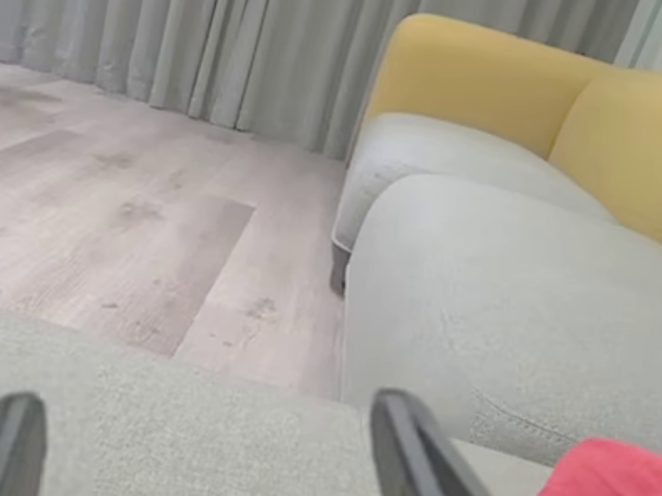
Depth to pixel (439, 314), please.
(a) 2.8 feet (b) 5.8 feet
a
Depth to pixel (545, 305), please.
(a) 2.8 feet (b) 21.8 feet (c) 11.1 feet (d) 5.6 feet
a
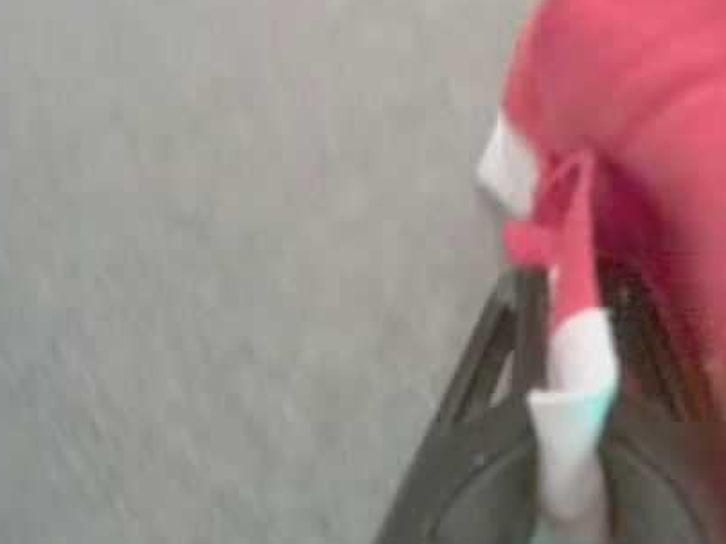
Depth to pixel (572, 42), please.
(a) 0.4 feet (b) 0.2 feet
a
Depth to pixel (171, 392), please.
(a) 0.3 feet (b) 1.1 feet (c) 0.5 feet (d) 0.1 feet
c
